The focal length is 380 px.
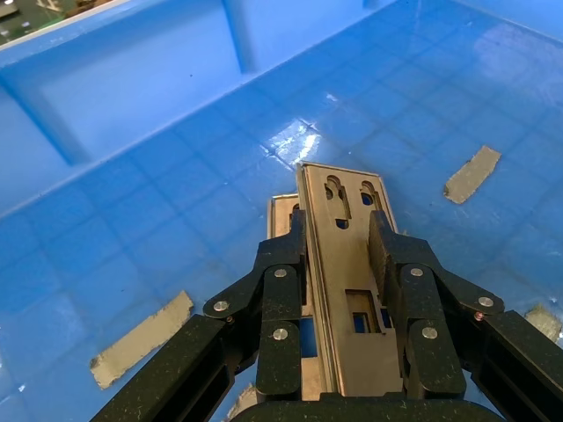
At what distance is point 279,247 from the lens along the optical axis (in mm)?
135

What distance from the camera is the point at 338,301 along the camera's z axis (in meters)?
0.146

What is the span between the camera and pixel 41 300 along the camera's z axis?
189 millimetres

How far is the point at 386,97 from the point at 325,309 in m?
0.166

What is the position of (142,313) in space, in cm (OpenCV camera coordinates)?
(-6.3, 4.7, 18.0)

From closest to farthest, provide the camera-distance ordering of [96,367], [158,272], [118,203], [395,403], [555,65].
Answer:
[395,403] → [96,367] → [158,272] → [118,203] → [555,65]

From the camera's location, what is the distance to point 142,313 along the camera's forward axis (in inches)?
7.06

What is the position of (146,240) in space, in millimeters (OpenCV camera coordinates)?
(-69, 15, 203)

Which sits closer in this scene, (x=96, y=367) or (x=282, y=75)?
(x=96, y=367)

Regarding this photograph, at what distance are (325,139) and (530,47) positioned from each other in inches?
6.95

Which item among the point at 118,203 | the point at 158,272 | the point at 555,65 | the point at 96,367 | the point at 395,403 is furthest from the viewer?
the point at 555,65

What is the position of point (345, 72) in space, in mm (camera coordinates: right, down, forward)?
(46, -99, 270)

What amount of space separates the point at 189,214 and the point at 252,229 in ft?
0.120

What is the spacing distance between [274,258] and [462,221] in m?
0.114

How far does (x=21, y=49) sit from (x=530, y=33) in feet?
1.072

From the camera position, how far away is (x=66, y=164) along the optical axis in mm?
227

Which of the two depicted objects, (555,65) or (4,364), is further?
(555,65)

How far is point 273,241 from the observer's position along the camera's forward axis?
139 mm

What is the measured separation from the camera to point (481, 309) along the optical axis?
0.098 metres

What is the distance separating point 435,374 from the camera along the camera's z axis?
3.02 inches

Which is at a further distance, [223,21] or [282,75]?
[282,75]

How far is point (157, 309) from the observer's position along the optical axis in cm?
18.0
